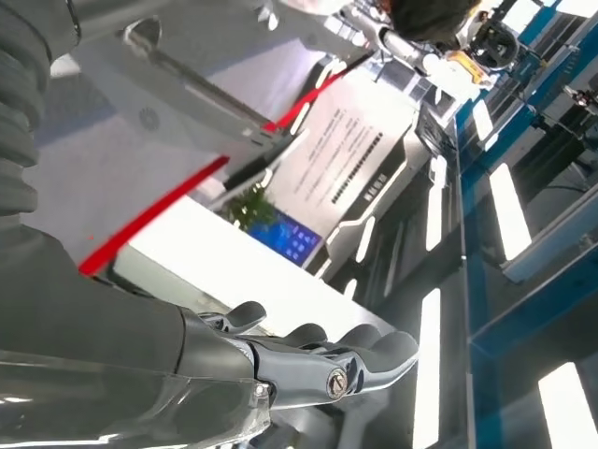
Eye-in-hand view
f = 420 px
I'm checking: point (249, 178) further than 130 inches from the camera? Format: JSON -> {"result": false}
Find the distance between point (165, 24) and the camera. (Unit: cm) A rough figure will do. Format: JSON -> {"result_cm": 254}
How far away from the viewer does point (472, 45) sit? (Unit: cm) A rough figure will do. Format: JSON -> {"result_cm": 213}
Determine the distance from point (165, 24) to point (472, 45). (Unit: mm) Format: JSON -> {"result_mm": 1788}
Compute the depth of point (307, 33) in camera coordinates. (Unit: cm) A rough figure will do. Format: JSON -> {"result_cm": 377}
